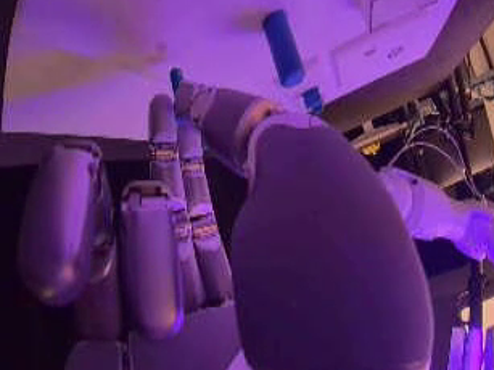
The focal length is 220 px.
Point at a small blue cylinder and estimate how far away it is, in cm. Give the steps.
Pixel: (284, 49)
Endpoints: (271, 14), (295, 84)
Span in pixels = √((295 - 271)² + (84 - 14)²) = 74 px
True span ≈ 4.4 cm
Distance from the camera = focal length · true span / span in pixels = 220 · 4.4 / 74 = 13.1 cm
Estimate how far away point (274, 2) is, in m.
0.126
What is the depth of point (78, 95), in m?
0.137
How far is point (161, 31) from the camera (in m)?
0.120
